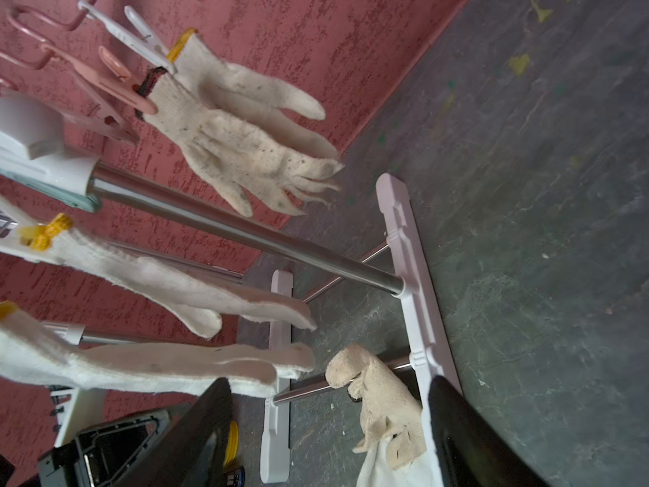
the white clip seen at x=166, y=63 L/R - left
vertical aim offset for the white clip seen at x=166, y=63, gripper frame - 110 millimetres up
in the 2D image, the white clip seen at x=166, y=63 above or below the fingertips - above
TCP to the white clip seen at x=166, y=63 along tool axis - 224 millimetres
